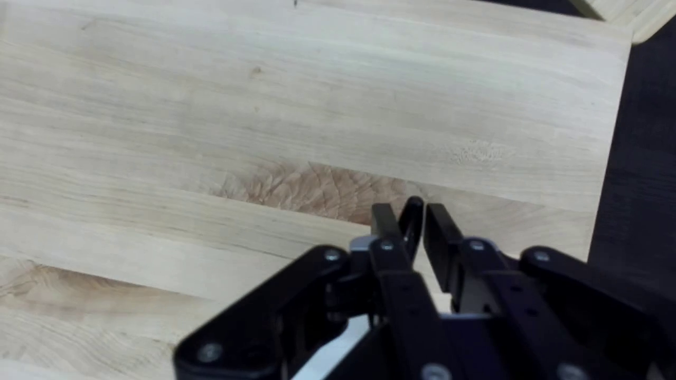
The range from the camera to the point at (490, 316) is 97 millimetres.
The distance from the camera to the point at (613, 21) comes out to 438 millimetres.
The point at (462, 105) is at a depth of 308 millimetres.
In this image, the depth of the point at (588, 51) is roughly 303 millimetres.
The point at (374, 46) has a depth from the camera of 310 millimetres.
The depth of the point at (303, 344) is 108 millimetres.
The point at (21, 92) lies at roughly 324 millimetres from the camera.
